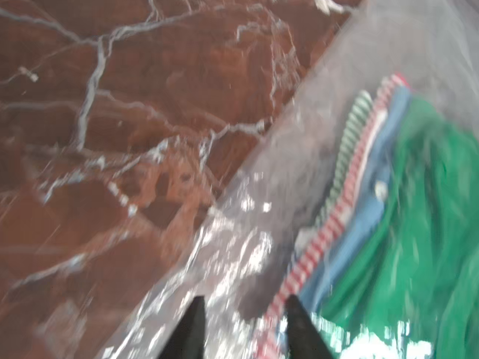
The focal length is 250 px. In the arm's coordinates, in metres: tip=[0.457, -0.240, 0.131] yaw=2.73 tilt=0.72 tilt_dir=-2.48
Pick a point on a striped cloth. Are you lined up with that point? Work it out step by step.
Striped cloth: pixel (269, 356)
Spot straight below the gripper: (190, 255)
Offset right in the picture ≈ 0.060 m
Offset up in the picture ≈ -0.072 m
Picture right, in the arm's axes = (cos(yaw), sin(yaw)) = (cos(2.73), sin(2.73)) = (-0.916, 0.400)
Picture up, in the arm's axes = (-sin(yaw), cos(yaw)) = (-0.400, -0.916)
Move = offset right × picture right + offset up × picture up = 0.060 × (-0.916, 0.400) + (-0.072) × (-0.400, -0.916) = (-0.026, 0.090) m
Target = tip + move = (0.457, -0.240) + (-0.026, 0.090) = (0.431, -0.150) m
Distance to move = √((-0.026)² + 0.090²) = 0.094 m
Lined up (within 0.02 m)? 0.094 ≥ 0.02, so no
